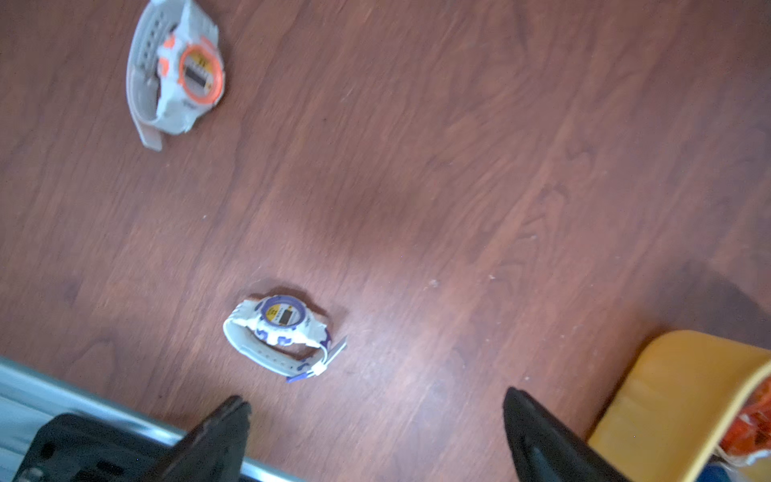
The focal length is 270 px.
Input: Could a parallel gripper set to 10 cm close around the white-and-purple watch @ (277, 320)? Yes or no?
Output: Yes.
